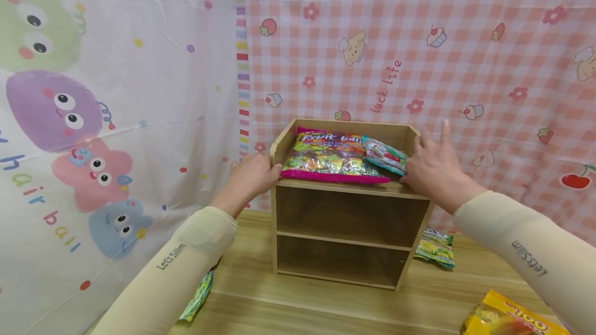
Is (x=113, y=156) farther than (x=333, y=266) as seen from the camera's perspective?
No

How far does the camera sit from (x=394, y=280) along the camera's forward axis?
59.0 centimetres

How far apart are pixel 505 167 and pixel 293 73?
2.091ft

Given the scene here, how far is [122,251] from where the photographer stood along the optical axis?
0.563 m

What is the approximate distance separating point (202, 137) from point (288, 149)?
324 mm

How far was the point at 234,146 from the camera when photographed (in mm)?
752

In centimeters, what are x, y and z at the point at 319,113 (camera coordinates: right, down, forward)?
(5.4, -16.9, 65.4)

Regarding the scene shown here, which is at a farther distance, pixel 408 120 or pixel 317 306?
pixel 408 120

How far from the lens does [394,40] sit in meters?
0.534

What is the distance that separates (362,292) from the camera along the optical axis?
57.0cm

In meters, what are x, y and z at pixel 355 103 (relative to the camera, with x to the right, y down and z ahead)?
(0.148, -0.190, 0.623)

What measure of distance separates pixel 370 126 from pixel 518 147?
37.5cm

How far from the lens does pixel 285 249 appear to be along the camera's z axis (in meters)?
0.669

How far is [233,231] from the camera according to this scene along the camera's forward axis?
13.19 inches

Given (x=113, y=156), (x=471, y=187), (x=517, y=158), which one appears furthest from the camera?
(x=517, y=158)

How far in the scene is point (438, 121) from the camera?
0.603 meters

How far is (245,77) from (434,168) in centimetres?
51.8

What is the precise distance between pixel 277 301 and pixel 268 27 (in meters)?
0.721

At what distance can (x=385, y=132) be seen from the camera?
64.2 cm

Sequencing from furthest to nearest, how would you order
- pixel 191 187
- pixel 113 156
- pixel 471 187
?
1. pixel 191 187
2. pixel 113 156
3. pixel 471 187

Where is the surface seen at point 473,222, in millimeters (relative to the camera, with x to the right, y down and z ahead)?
(213, 76, 287)

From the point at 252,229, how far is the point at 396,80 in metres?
0.635

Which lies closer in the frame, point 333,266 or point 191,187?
point 333,266
